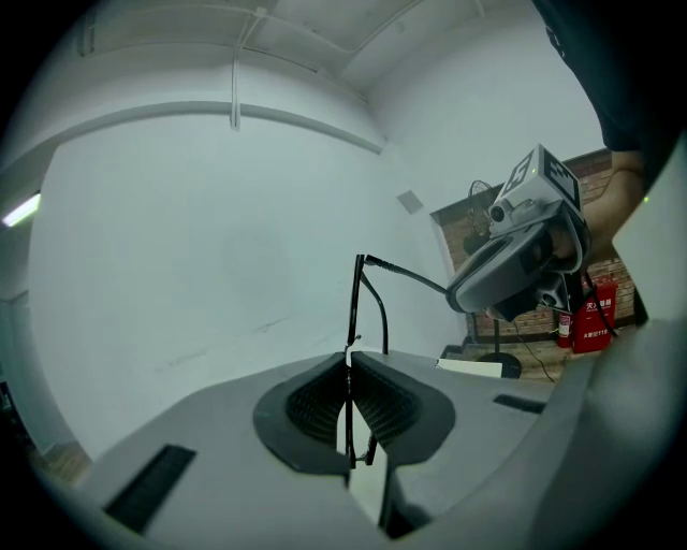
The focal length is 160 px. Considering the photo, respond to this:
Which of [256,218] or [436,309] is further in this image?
[436,309]

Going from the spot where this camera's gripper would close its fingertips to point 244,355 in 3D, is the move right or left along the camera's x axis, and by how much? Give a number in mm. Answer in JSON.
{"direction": "left", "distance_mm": 362}

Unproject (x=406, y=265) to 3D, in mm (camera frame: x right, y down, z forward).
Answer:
(474, -56, 1231)

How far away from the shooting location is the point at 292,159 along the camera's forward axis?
75.4cm

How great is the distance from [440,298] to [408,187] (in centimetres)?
118.6

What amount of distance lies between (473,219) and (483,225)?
11.3cm

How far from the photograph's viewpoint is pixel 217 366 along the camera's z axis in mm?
408

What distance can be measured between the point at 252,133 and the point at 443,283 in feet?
5.995

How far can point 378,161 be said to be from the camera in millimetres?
1363

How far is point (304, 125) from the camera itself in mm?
849

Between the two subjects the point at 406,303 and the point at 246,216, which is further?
the point at 406,303

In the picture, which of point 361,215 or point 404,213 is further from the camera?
point 404,213

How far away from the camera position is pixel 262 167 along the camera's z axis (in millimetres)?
639

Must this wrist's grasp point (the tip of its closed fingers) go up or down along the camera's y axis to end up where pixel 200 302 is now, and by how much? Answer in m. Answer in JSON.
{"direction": "down", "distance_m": 0.043}

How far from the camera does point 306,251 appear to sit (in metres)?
0.713

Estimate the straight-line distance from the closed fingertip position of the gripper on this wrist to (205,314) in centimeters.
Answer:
57.0

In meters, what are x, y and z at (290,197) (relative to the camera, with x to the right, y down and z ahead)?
(-0.266, -0.363, 0.710)

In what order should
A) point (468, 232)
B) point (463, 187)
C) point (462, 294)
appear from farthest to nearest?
point (468, 232), point (463, 187), point (462, 294)

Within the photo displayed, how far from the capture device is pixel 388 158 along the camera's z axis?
147.9cm

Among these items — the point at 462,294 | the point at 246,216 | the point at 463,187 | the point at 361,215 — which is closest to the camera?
the point at 462,294

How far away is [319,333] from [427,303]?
1.098 metres

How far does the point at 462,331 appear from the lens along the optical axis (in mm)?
1498

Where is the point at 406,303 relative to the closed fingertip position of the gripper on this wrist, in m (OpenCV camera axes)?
(0.431, 0.170, 1.020)

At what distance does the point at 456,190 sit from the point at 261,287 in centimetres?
165.2

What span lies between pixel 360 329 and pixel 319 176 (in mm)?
882

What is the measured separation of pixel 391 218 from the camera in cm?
124.0

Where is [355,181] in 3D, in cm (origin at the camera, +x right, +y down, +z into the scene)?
(6.9, -65.5, 106.0)
